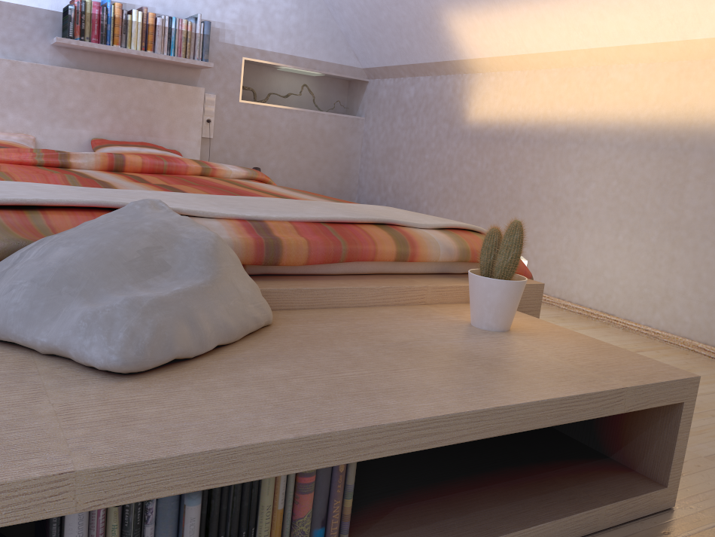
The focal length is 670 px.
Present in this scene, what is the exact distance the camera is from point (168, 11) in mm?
4194

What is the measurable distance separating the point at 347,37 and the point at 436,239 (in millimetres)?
3308

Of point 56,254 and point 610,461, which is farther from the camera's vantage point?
point 610,461

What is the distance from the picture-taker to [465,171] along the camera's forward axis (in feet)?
13.6

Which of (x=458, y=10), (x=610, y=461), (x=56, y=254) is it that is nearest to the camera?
(x=56, y=254)

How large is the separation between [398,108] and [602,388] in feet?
12.2

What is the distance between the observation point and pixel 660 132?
9.93ft

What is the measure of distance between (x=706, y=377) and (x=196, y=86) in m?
3.42

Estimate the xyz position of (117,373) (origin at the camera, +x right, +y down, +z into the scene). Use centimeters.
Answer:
(-39, 17, 108)

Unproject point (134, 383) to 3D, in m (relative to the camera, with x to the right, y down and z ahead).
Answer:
(-0.35, 0.18, 1.04)

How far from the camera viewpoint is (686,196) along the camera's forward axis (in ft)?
9.59

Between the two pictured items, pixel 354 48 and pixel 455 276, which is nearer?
pixel 455 276

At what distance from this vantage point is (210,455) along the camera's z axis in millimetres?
850

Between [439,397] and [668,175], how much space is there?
2334 mm

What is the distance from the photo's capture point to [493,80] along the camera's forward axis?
3.93m

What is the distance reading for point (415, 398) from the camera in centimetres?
111

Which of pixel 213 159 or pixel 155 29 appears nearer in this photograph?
pixel 155 29

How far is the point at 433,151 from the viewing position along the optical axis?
4405mm

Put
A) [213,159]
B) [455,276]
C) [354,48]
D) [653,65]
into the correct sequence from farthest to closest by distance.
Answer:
[354,48] → [213,159] → [653,65] → [455,276]

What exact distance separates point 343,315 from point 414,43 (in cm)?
314

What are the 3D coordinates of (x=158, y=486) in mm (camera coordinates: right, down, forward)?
(-245, 268, 821)

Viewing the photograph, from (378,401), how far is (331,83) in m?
4.48

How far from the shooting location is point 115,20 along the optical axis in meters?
3.86
